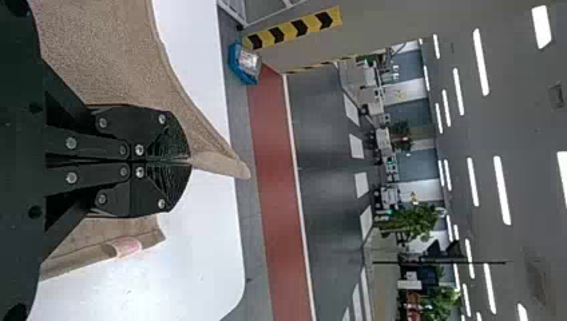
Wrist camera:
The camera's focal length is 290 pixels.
> Okay, the surface at 413,274 versus the surface at 129,305: which one's closer to the camera? Answer in a sentence.
Pretty sure it's the surface at 129,305.
> nearer the camera? the surface at 328,260 or the surface at 117,237
Answer in a sentence.
It looks like the surface at 117,237 is nearer.
> As seen in the photo, which lies farther from the camera: the surface at 444,22 or the surface at 290,161? Answer in a sentence.
The surface at 290,161, it's more distant.
